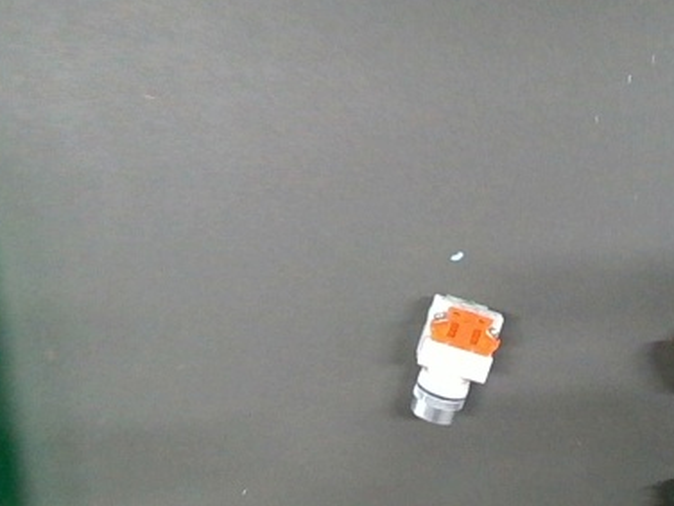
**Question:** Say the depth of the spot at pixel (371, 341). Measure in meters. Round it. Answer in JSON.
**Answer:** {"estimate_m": 0.38}

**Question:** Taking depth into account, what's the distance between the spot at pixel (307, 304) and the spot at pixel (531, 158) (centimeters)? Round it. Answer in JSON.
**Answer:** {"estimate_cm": 14}

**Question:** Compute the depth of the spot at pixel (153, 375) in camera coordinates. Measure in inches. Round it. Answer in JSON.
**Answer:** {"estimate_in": 16}

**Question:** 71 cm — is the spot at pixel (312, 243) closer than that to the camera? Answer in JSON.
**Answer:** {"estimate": true}

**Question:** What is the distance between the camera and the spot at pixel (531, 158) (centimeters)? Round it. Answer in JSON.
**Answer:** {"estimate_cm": 35}

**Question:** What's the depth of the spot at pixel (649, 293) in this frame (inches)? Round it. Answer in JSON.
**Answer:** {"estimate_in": 14}

